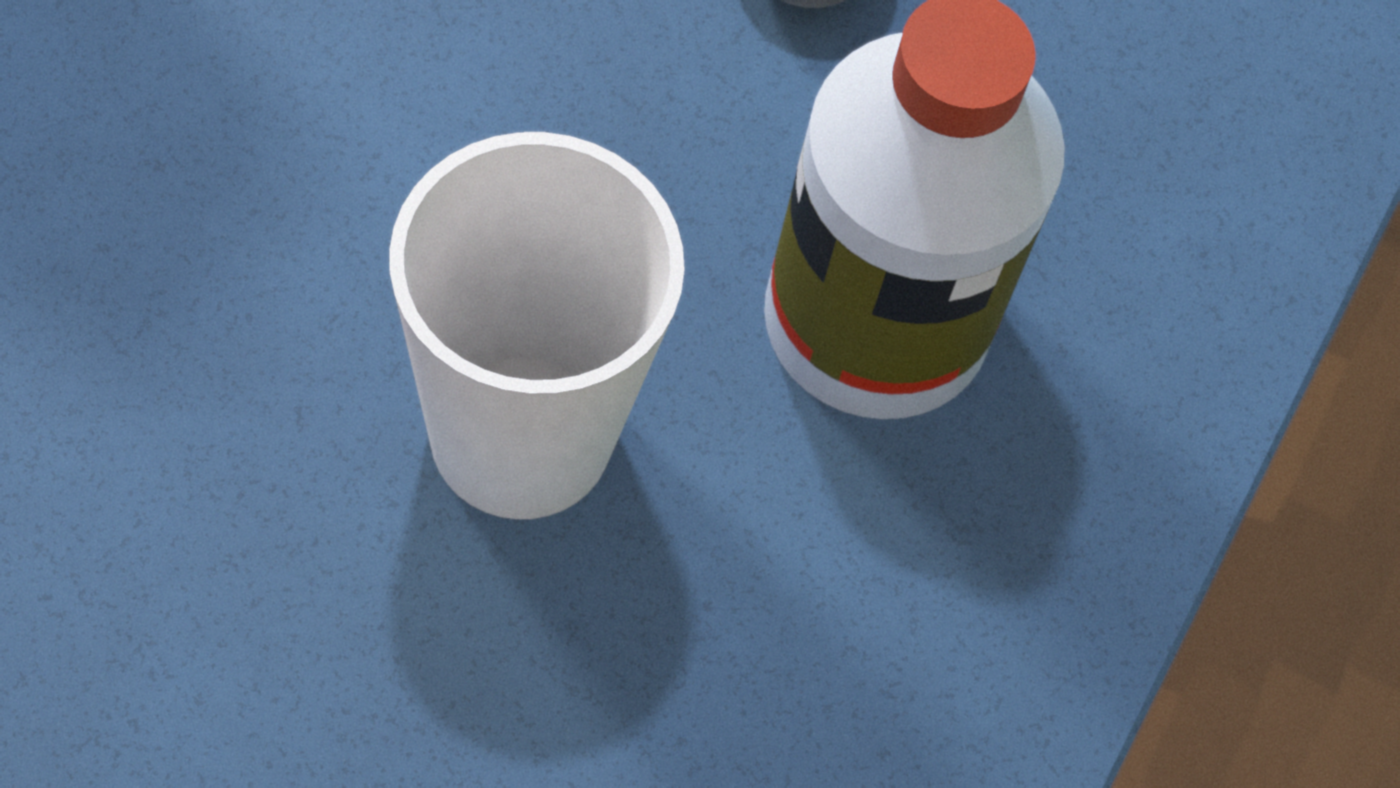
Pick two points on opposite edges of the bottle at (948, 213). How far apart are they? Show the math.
Real size: about 5.8 cm
Edges: (796, 172), (1036, 237)
Size in pixels = sqrt((1036 - 796)^2 + (237 - 172)^2) = 249 px
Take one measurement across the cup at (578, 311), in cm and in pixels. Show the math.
Real size: about 6.2 cm
Edges: (409, 352), (680, 288)
Size in pixels = sqrt((680 - 409)^2 + (352 - 288)^2) = 278 px
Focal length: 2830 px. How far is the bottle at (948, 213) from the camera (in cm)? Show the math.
Distance from the camera = focal length * real size / size in pixels = 2830 * 5.8 / 249 = 65.9 cm
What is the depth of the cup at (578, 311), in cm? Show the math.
Distance from the camera = focal length * real size / size in pixels = 2830 * 6.2 / 278 = 63.1 cm
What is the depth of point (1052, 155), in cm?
65.5
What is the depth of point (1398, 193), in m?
0.774
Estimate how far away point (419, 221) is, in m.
0.639
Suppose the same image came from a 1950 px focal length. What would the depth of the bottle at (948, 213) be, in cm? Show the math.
Distance from the camera = focal length * real size / size in pixels = 1950 * 5.8 / 249 = 45.4 cm
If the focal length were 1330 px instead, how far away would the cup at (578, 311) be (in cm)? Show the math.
Distance from the camera = focal length * real size / size in pixels = 1330 * 6.2 / 278 = 29.7 cm
